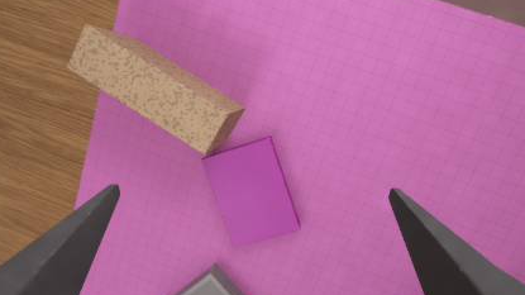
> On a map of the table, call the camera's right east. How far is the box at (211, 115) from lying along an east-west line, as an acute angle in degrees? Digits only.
31
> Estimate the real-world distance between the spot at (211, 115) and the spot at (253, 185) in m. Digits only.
0.14
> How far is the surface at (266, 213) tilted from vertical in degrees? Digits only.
90
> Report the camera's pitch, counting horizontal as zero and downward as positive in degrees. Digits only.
77
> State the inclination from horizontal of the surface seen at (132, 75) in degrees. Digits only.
0
